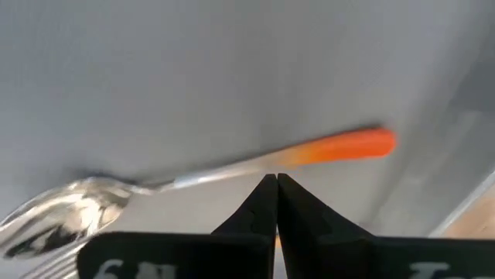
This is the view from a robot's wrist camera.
How long do you think the orange handle at (370, 142) is?
Answer: about 5.4 cm
How far is the orange handle at (370, 142) from where the picture was taken?
Answer: about 11.7 cm
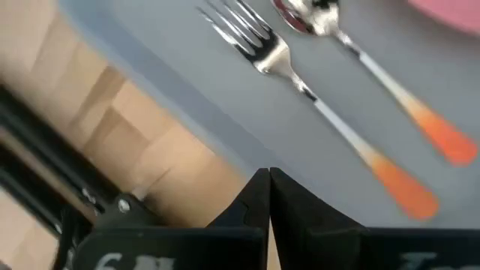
How far is the orange handle at (415, 199) from where the picture was taken?
Answer: about 17.1 cm
